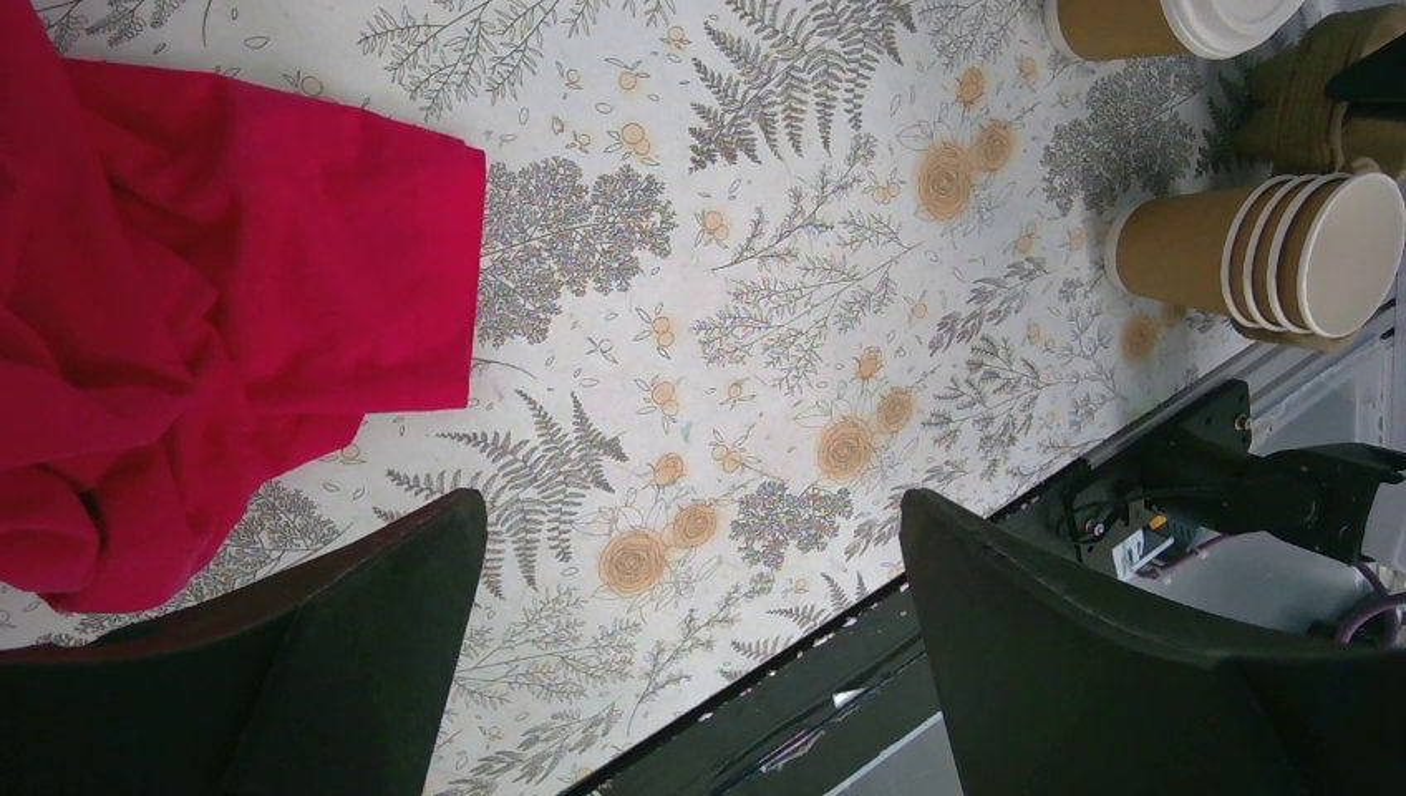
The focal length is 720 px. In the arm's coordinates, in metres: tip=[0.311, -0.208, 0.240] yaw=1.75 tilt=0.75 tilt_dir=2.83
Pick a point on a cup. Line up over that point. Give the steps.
Cup: at (1345, 241)
Going straight down, the gripper lands at: (515, 349)
Error right in the picture ~ 0.416 m
Error up in the picture ~ 0.054 m
Picture right, in the arm's axes = (cos(yaw), sin(yaw)) = (cos(1.75), sin(1.75)) = (-0.178, 0.984)
Picture up, in the arm's axes = (-sin(yaw), cos(yaw)) = (-0.984, -0.178)
Move = error right * picture right + error up * picture up = 0.416 * (-0.178, 0.984) + 0.054 * (-0.984, -0.178) = (-0.127, 0.400) m
Goal = tip + move = (0.311, -0.208) + (-0.127, 0.400) = (0.184, 0.192) m
Length of the move = sqrt((-0.127)**2 + 0.400**2) = 0.420 m
Lined up to begin with (within 0.02 m)? 0.420 >= 0.02, so no
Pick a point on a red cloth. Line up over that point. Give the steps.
Red cloth: at (241, 224)
Going straight down, the gripper lands at: (515, 349)
Error right in the picture ~ -0.106 m
Error up in the picture ~ 0.058 m
Picture right, in the arm's axes = (cos(yaw), sin(yaw)) = (cos(1.75), sin(1.75)) = (-0.178, 0.984)
Picture up, in the arm's axes = (-sin(yaw), cos(yaw)) = (-0.984, -0.178)
Move = error right * picture right + error up * picture up = -0.106 * (-0.178, 0.984) + 0.058 * (-0.984, -0.178) = (-0.038, -0.115) m
Goal = tip + move = (0.311, -0.208) + (-0.038, -0.115) = (0.273, -0.323) m
Length of the move = sqrt((-0.038)**2 + (-0.115)**2) = 0.121 m
Lined up to begin with (within 0.02 m)? 0.121 >= 0.02, so no
